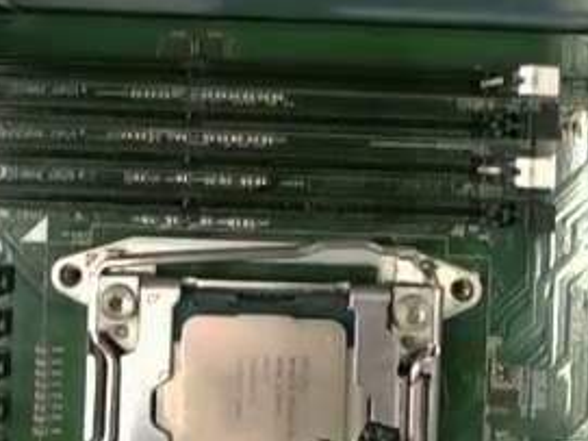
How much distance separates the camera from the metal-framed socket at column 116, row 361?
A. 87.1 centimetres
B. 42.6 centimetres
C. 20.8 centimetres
C. 20.8 centimetres
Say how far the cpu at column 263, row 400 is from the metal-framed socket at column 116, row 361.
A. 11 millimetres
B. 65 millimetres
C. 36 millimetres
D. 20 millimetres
C. 36 millimetres
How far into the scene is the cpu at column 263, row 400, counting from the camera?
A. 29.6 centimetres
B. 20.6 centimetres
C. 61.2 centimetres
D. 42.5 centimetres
B. 20.6 centimetres
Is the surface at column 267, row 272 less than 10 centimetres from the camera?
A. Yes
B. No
B. No
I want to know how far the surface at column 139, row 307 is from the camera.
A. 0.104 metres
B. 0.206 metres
B. 0.206 metres
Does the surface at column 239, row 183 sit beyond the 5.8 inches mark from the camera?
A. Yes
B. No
A. Yes
